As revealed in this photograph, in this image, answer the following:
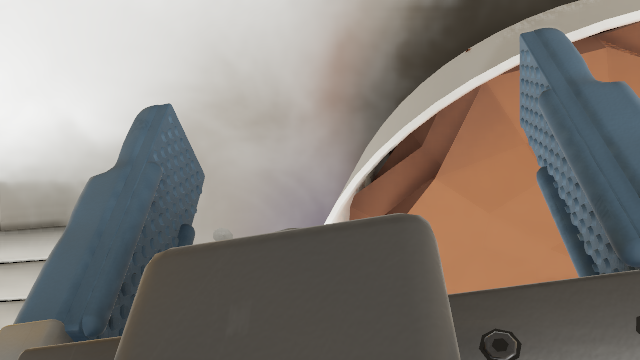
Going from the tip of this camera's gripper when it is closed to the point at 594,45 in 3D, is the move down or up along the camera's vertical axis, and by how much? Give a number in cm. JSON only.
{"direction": "up", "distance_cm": 3.4}

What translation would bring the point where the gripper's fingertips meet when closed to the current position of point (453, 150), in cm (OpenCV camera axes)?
(5.1, 0.6, 8.7)

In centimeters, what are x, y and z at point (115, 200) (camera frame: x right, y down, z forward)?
(-4.6, 0.5, 12.4)

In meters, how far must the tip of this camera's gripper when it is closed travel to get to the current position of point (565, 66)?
0.06

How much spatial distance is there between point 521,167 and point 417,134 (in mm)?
51

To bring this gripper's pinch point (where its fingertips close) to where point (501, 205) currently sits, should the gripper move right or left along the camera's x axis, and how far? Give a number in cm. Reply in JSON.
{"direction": "right", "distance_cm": 7.5}

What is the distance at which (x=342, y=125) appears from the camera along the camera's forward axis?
31.3 centimetres

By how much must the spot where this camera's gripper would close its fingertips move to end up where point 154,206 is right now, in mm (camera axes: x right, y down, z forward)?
(-48, 26, -23)

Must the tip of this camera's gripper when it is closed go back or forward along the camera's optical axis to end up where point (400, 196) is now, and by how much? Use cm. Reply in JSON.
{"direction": "forward", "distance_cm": 11.9}

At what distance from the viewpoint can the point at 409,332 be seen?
0.04m

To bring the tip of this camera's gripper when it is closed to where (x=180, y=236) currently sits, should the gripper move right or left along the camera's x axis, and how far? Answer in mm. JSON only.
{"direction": "left", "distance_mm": 44}

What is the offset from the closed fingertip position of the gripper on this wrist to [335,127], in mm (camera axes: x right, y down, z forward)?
(1, -10, 157)

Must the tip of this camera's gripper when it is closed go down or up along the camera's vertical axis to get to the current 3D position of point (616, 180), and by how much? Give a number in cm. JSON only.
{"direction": "down", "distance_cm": 2.0}

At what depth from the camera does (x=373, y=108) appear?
305 mm

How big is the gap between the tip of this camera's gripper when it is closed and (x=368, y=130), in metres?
0.16

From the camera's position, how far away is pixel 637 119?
10.5 centimetres

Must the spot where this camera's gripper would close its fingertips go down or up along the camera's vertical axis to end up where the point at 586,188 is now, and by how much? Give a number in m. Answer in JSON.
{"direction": "down", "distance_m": 0.021}

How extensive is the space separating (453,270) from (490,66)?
13.3 cm

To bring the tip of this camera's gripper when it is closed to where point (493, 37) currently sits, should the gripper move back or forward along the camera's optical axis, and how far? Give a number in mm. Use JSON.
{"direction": "forward", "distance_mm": 68}

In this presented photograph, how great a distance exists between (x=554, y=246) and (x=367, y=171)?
108 millimetres
